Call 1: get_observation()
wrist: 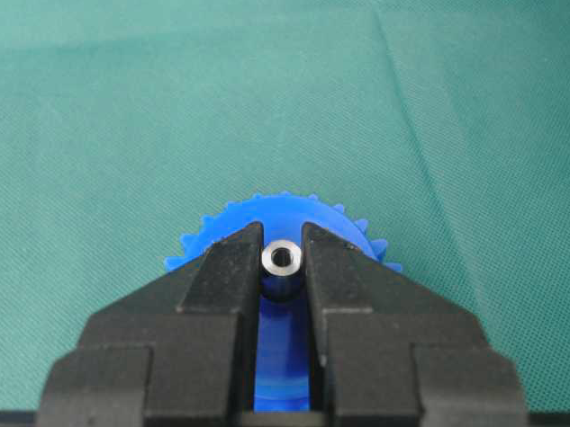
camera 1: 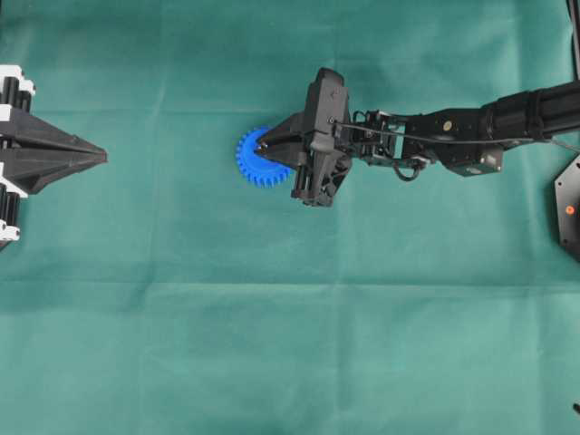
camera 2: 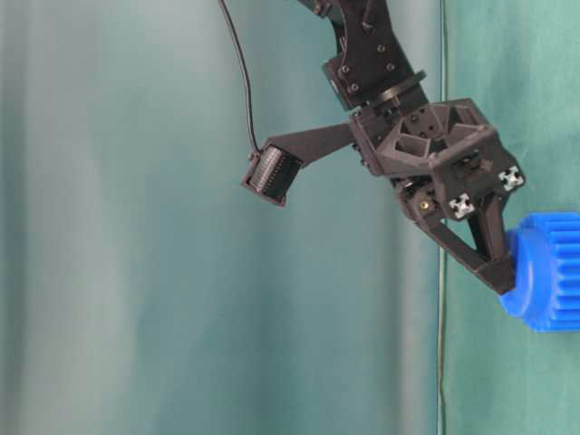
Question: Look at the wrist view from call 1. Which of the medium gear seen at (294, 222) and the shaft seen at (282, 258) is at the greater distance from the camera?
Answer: the medium gear

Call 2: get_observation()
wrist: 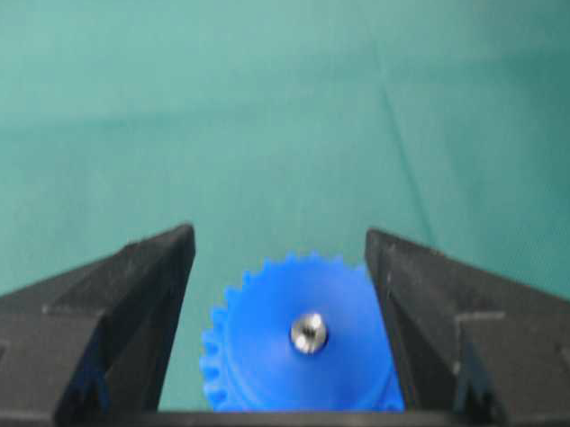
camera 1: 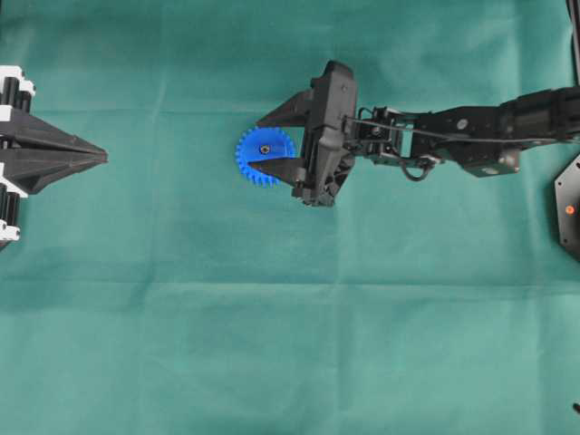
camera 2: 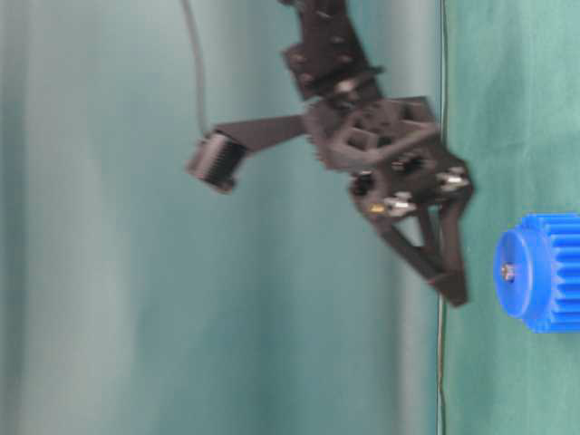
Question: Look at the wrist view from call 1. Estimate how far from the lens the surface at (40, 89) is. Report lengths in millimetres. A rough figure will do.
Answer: about 262mm

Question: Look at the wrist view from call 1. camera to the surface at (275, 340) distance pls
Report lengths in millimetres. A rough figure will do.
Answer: about 151mm

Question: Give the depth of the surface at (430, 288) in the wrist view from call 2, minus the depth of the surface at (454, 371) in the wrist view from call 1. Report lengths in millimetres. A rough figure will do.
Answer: 28mm

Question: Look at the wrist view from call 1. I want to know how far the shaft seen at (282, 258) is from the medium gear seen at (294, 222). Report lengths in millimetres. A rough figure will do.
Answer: about 32mm

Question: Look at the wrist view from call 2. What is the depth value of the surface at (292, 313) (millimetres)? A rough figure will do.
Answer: about 201mm

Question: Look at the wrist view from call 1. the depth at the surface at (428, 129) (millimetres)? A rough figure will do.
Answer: about 251mm

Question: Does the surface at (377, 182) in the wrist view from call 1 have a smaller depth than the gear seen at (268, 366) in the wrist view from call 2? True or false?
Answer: false

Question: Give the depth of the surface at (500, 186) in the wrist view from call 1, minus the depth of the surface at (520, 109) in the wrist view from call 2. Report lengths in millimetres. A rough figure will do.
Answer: -73mm

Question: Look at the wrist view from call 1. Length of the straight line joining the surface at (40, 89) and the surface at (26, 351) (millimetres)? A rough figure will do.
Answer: about 122mm

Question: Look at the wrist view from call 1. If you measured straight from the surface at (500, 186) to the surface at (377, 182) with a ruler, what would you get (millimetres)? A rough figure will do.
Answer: about 49mm

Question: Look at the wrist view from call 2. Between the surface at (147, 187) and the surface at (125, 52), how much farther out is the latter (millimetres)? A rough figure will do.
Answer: about 52mm

